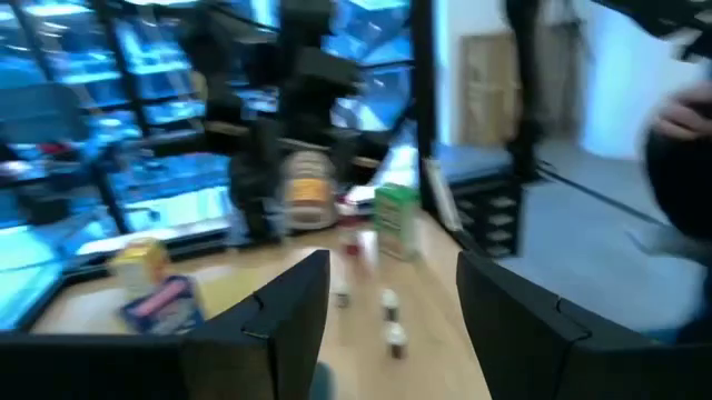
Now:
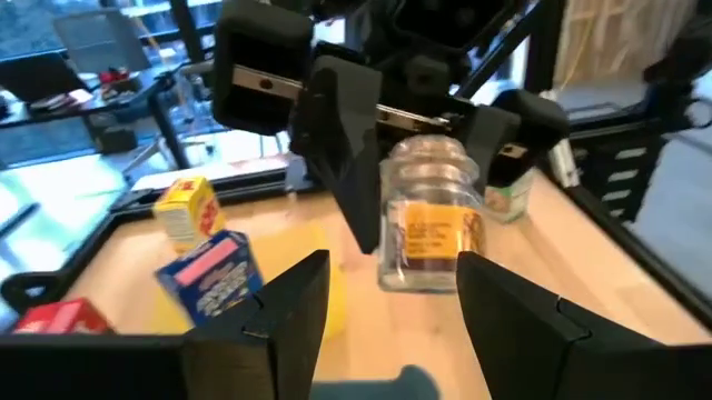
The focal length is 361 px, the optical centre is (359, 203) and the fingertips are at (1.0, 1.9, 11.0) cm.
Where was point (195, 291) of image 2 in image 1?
[152, 321]
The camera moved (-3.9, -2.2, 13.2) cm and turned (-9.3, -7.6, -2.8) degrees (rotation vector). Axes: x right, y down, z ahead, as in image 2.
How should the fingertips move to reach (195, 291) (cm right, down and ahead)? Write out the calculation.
Match in image 1: (152, 321)
Lens distortion: small
Without the rotation = (152, 321) rotated by (9.3, 7.6, 2.8) degrees = (214, 246)
Disparity in y = 246 - 291 = -45 px
Pixels from centre = 246 - 203 = 43 px
Depth = (focal length * move down - pixels from centre * move ahead) / disparity = (361 * (-2.2) - 43 * 13.2) / (-45) = (-794.2 - 567.6) / (-45) = -1361.8 / (-45) = 30.3 cm
Right of the camera = (x - centre x) * depth / focal length = (195 - 359) * 30.3 / 361 = -13.8 cm
Down from the camera = (y - centre y) * depth / focal length = (291 - 203) * 30.3 / 361 = 7.4 cm
Offset = (right, down, depth) - fingertips = (-13.8, 7.4, 30.3) - (1.0, 1.9, 11.0) = (-14.8, 5.5, 19.3) cm
Is that point where the fingertips would close? no
